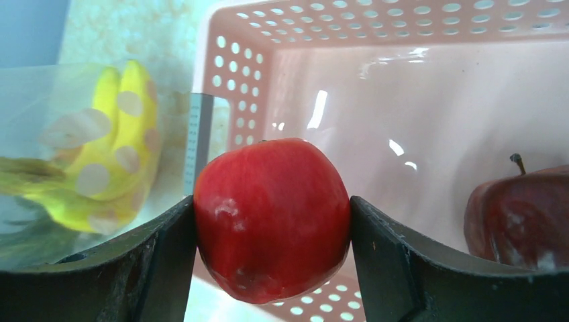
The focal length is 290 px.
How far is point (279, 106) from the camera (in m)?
0.28
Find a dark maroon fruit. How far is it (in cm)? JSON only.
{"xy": [520, 215], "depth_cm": 13.5}
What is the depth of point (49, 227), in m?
0.26
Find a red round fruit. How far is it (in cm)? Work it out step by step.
Pixel: (272, 216)
Endpoints: (265, 141), (283, 300)
Size in pixels = sqrt((283 - 265)^2 + (300 - 141)^2) = 160 px
True size: about 6.6 cm
Distance from the camera = focal length * true size / size in pixels = 290 * 6.6 / 160 = 12.0 cm
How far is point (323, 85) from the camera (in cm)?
25.4
